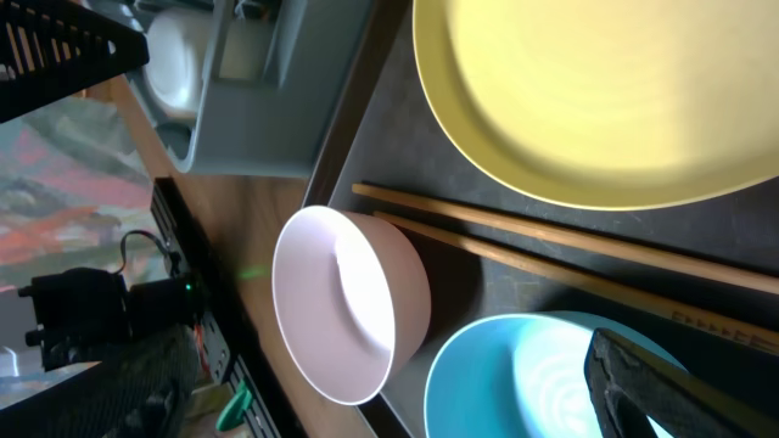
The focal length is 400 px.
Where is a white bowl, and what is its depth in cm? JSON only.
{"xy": [349, 278], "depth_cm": 28.8}
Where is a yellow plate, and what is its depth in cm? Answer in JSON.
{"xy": [604, 97], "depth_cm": 16.2}
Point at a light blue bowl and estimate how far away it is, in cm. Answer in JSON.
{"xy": [506, 389], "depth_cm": 20.3}
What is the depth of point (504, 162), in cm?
18.6
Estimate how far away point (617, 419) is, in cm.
8.3
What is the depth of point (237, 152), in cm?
25.1
